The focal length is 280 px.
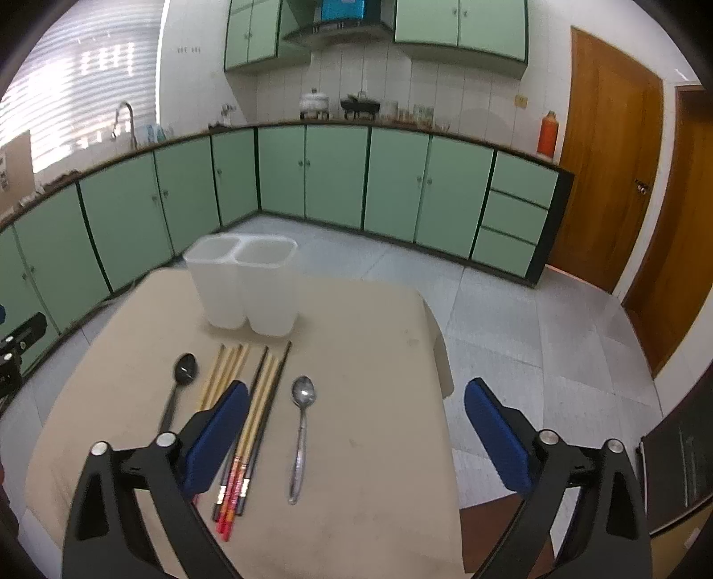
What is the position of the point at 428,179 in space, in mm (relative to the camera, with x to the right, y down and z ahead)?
(416, -713, 1423)

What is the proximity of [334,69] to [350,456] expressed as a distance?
2.527 meters

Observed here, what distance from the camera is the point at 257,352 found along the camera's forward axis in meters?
0.354

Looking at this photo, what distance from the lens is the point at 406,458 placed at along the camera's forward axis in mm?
250

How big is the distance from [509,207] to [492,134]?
0.707 meters

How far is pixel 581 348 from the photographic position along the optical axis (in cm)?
108.4

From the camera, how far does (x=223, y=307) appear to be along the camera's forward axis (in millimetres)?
351

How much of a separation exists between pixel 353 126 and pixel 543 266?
1429mm

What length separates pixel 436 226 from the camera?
1.564 metres

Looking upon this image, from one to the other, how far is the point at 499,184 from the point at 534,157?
0.876 ft

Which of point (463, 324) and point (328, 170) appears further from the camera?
point (328, 170)

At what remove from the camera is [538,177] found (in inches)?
43.60

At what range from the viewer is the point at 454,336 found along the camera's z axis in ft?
3.693

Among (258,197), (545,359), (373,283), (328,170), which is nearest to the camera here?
(373,283)

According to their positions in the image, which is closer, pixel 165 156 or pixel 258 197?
pixel 165 156

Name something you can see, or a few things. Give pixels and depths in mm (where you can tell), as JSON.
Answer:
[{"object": "silver spoon", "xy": [301, 428], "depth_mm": 273}, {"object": "tiled floor", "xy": [535, 334], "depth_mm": 1161}, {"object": "beige table", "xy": [357, 356], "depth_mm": 361}, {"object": "wooden door", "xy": [611, 156]}, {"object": "white two-compartment utensil holder", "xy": [245, 285], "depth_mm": 318}, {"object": "black spoon", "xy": [178, 388], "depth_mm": 289}]

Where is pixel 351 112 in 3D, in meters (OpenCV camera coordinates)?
(-0.034, -1.360, 1.602)

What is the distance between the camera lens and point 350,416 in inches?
11.43
